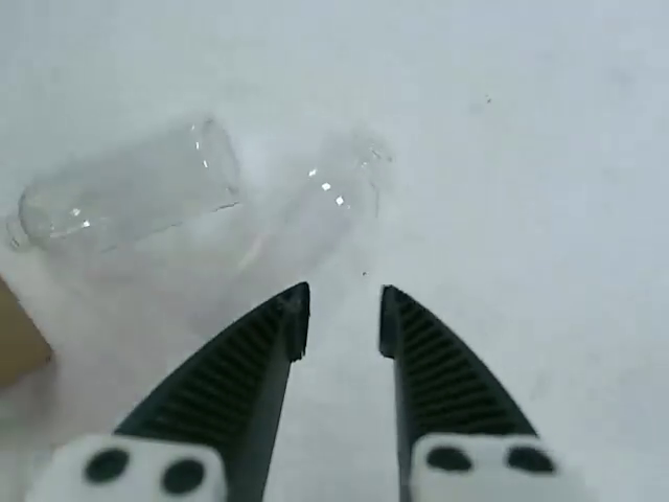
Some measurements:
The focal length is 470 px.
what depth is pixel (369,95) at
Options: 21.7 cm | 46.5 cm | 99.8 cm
21.7 cm
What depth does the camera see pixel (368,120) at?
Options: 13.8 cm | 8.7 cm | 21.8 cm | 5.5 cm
21.8 cm
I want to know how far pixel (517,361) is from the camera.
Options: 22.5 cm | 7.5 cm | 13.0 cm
22.5 cm
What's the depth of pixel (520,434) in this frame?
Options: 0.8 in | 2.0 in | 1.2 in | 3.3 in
3.3 in
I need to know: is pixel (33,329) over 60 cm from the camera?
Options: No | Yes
No
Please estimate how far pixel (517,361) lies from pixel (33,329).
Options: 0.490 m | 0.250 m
0.250 m
